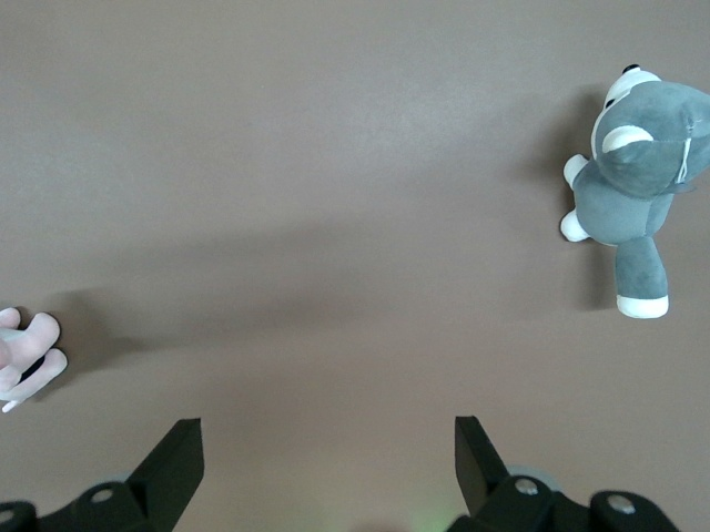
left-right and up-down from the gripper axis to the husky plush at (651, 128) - right 29.1 centimeters / up 16.3 centimeters
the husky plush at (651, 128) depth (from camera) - 40.2 centimeters
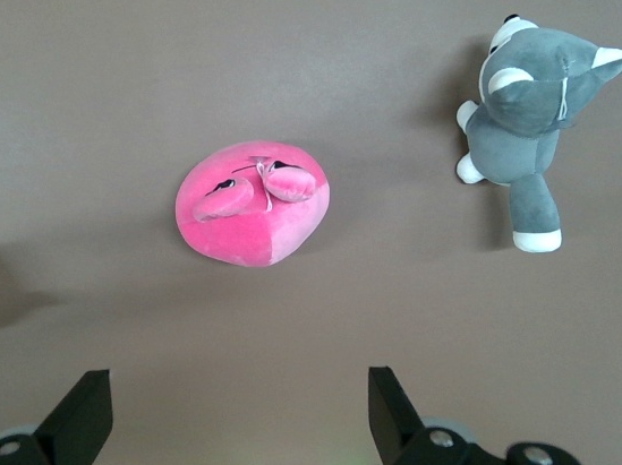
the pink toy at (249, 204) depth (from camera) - 45.0 centimeters
